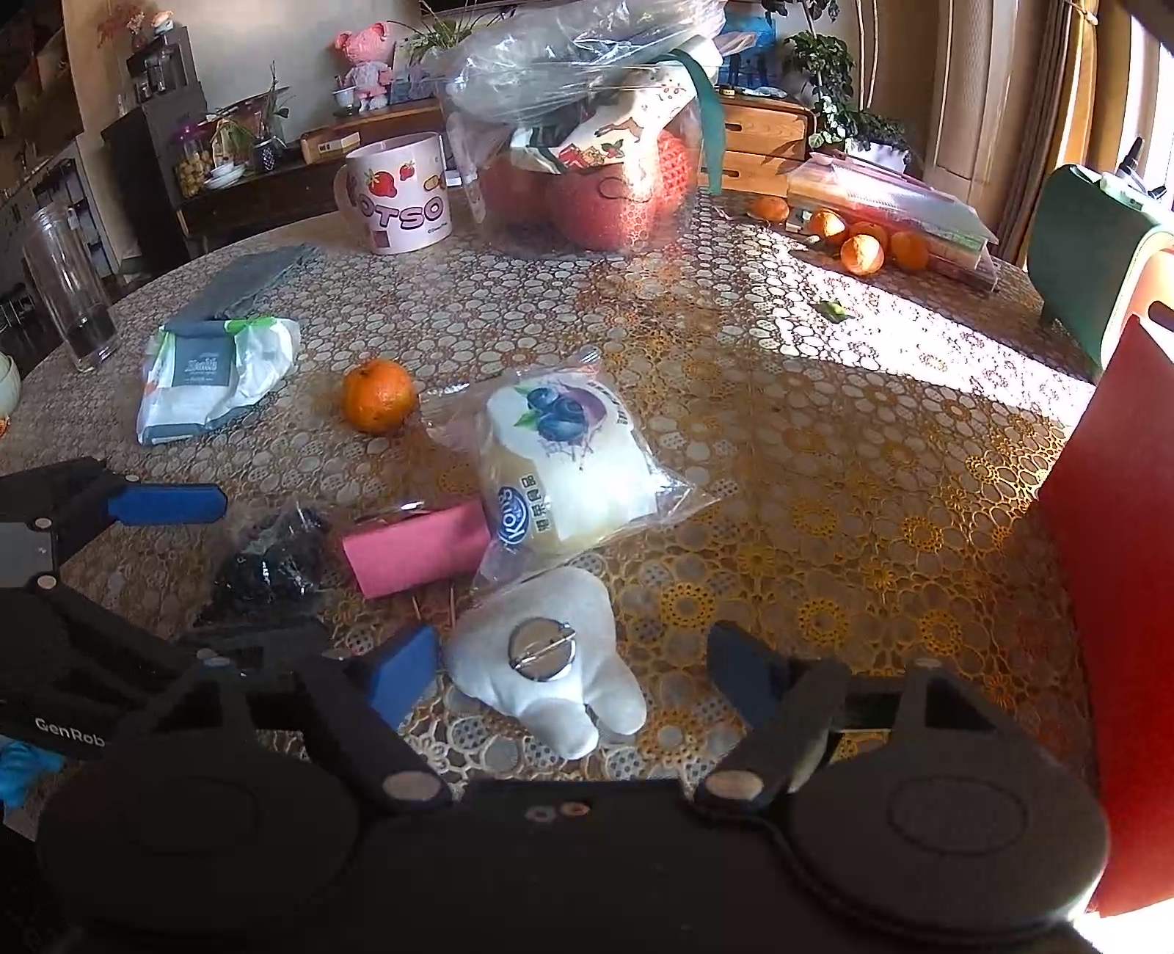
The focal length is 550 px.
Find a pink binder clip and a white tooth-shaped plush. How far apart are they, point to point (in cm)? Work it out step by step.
Pink binder clip: at (413, 550), depth ≈ 17.8 cm
White tooth-shaped plush: at (550, 654), depth ≈ 14.4 cm
Gap in the image plane ≈ 5.4 cm
Depth gap = 17.8 - 14.4 = 3.4 cm
Distance = sqrt(gap in the image plane^2 + depth gap^2) = sqrt(5.4^2 + 3.4^2) = 6.4 cm
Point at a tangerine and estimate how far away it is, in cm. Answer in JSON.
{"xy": [381, 395], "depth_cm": 23.4}
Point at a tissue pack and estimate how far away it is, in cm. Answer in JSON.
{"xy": [217, 366], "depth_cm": 25.9}
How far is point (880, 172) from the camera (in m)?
0.395
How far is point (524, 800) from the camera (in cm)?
5.3
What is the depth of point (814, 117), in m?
1.124
